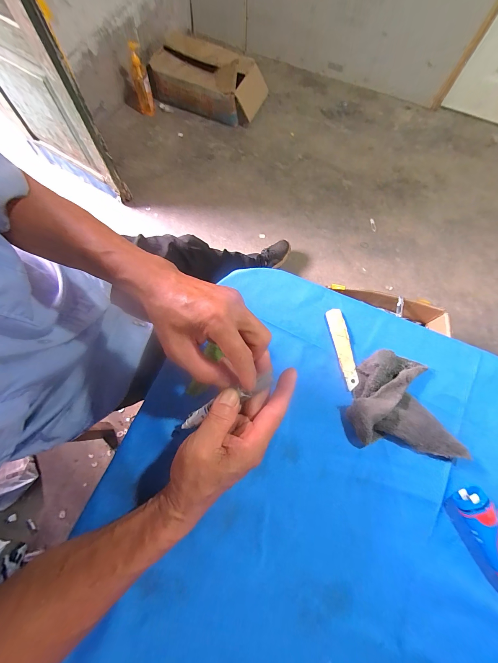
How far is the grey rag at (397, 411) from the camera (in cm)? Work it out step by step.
Opposite edges: (357, 367), (469, 458)
Actual size ≈ 18.4 cm
Size in the image = √((469 - 357)² + (458 - 367)²) = 144 px
Focal length ≈ 260 px
Depth = focal length × actual size / size in the image = 260 × 18.4 / 144 = 33.2 cm
